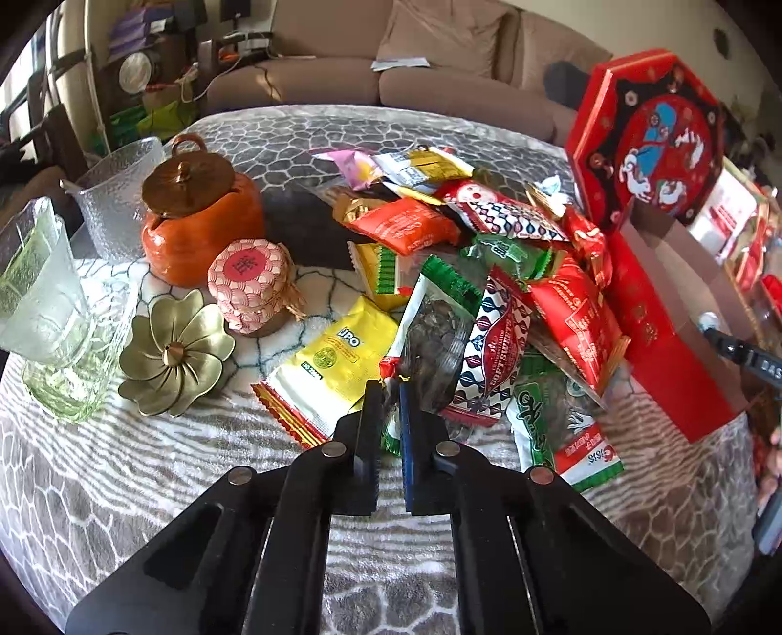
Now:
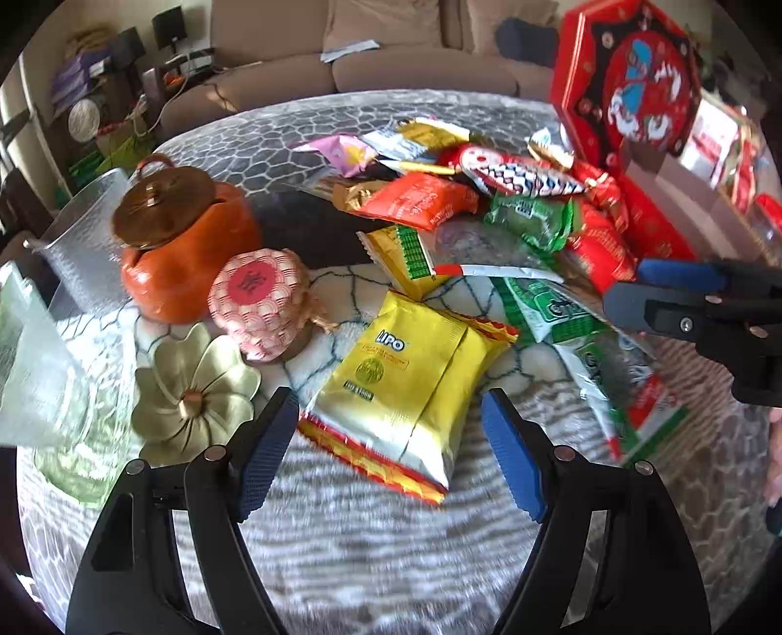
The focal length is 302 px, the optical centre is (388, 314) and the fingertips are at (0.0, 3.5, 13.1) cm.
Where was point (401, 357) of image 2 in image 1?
[354, 352]
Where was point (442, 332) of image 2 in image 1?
[394, 340]
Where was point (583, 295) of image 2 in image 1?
[536, 337]
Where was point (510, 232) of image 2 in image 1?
[483, 268]
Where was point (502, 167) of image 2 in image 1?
[489, 206]
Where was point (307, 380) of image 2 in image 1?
[272, 356]
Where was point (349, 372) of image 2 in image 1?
[308, 355]
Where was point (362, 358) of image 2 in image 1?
[322, 346]
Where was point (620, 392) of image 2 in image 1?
[554, 435]
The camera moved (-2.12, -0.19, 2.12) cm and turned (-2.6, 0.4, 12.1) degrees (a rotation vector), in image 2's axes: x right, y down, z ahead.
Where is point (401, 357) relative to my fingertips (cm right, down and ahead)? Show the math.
Match in image 1: (354, 352)
Lens distortion: small
With the camera's turn undone = (354, 352) rotated by (2.6, -0.4, -12.1) degrees = (359, 345)
Shift in x = 359 - 401 = -42 px
Pixels from centre = 359 - 388 = -29 px
Depth = (focal length · move right - pixels from centre · move ahead) / shift = (302 · (-2.12) - (-29) · 2.12) / (-42) = (-640.24 - (-61.48)) / (-42) = -578.76 / (-42) = 13.8 cm
Right of the camera = (x - centre x) · depth / focal length = (401 - 388) · 13.8 / 302 = 0.6 cm
Down from the camera = (y - centre y) · depth / focal length = (357 - 314) · 13.8 / 302 = 2.0 cm
Offset = (right, down, depth) - fingertips = (0.6, 2.0, 13.8) - (0.0, 3.5, 13.1) = (0.6, -1.5, 0.7) cm
If I closed now, would that point be between the fingertips? maybe
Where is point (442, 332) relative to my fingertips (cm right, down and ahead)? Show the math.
Match in image 1: (394, 340)
Lens distortion: small
With the camera's turn undone = (394, 340) rotated by (2.6, -0.4, -12.1) degrees = (396, 325)
Shift in x = 396 - 442 = -46 px
Pixels from centre = 396 - 388 = 8 px
Depth = (focal length · move right - pixels from centre · move ahead) / shift = (302 · (-2.12) - 8 · 2.12) / (-46) = (-640.24 - 16.96) / (-46) = -657.2 / (-46) = 14.3 cm
Right of the camera = (x - centre x) · depth / focal length = (442 - 388) · 14.3 / 302 = 2.6 cm
Down from the camera = (y - centre y) · depth / focal length = (332 - 314) · 14.3 / 302 = 0.9 cm
Offset = (right, down, depth) - fingertips = (2.6, 0.9, 14.3) - (0.0, 3.5, 13.1) = (2.6, -2.6, 1.2) cm
If I closed now, would that point be between the fingertips? no
